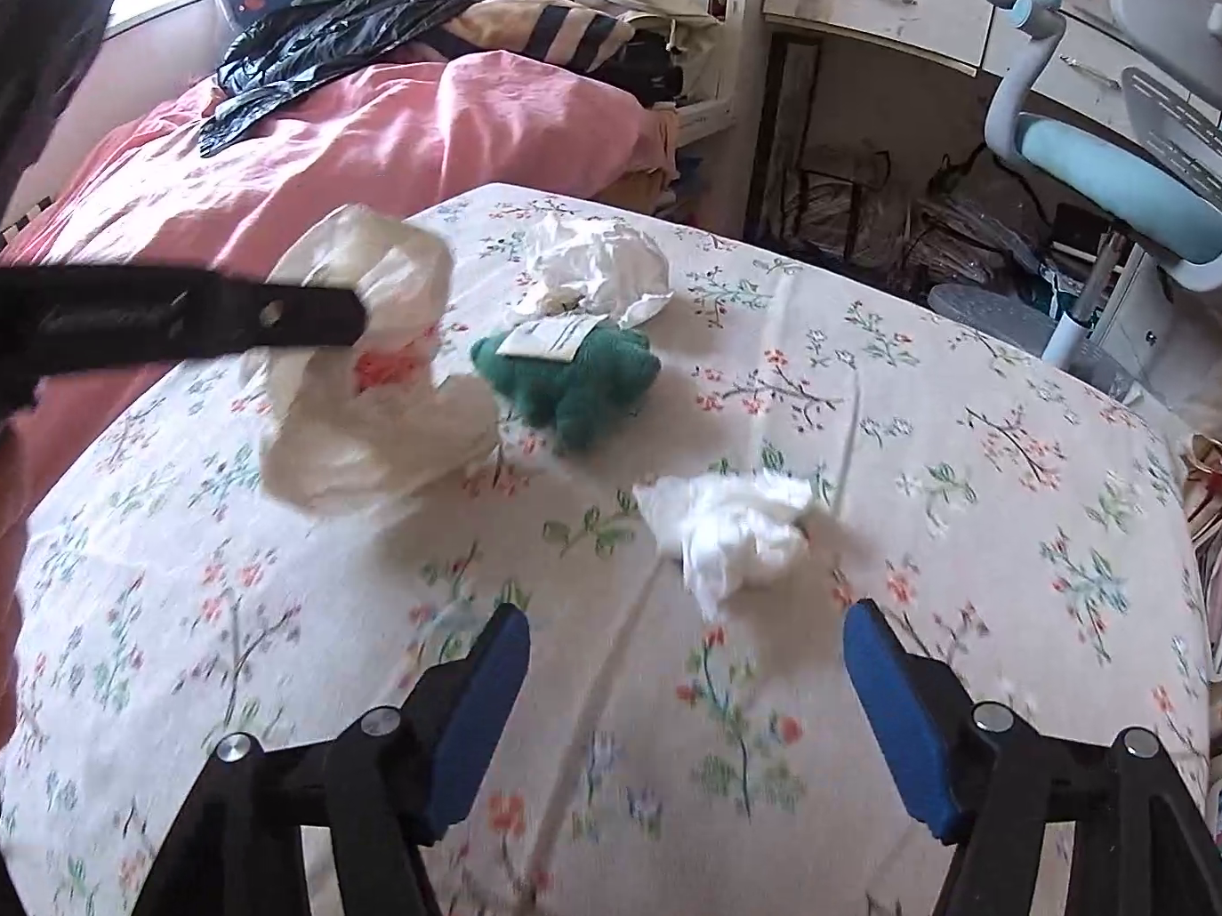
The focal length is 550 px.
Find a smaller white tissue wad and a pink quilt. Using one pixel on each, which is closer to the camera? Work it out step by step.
Smaller white tissue wad: at (732, 534), depth ~ 14.5 cm
Pink quilt: at (397, 140), depth ~ 33.9 cm
Comparison: 14.5 < 33.9
Answer: smaller white tissue wad
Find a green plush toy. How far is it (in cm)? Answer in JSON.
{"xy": [589, 393], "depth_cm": 17.5}
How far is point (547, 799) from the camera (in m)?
0.11
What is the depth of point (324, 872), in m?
0.09
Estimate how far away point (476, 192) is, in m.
0.33
